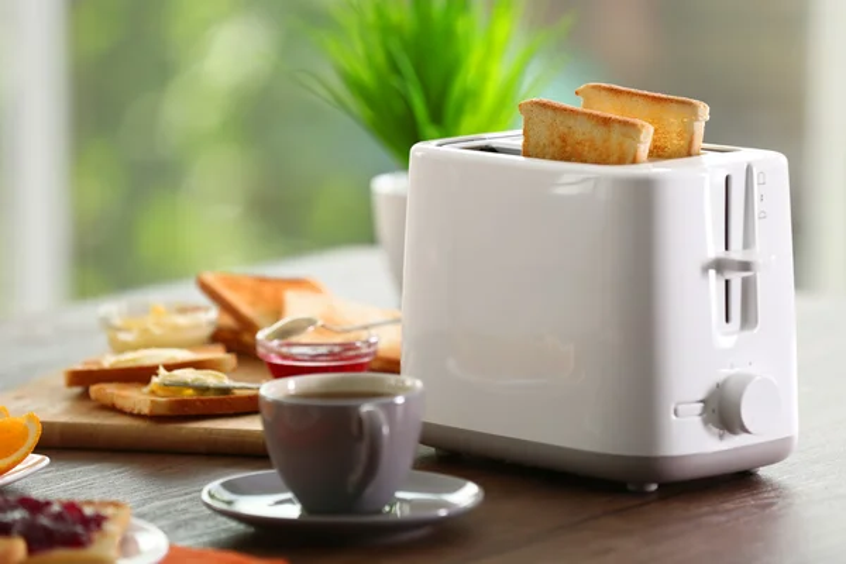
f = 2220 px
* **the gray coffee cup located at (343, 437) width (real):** 0.08 m
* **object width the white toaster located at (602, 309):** 0.22 m
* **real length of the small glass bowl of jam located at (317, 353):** 0.08 m
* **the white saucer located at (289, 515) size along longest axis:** 0.14 m
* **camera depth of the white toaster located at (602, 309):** 1.22 m
